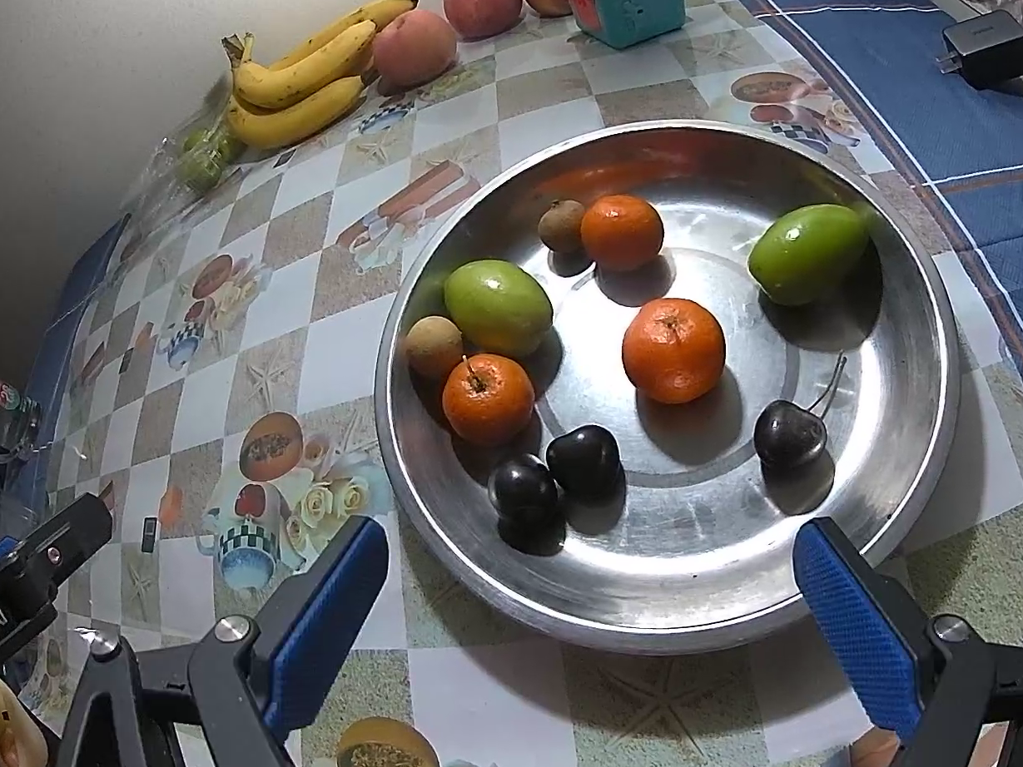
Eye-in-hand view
If the image were rotated 180 degrees, which side of the green apple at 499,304 would the orange at 674,349 be on, left or right? left
Of the two ends of the x-interval covering the green apple and the orange at 674,349, which, left or right, is set by the green apple? left
After spinning the image half a turn, is the steel bowl at 683,563 on the right-hand side? no
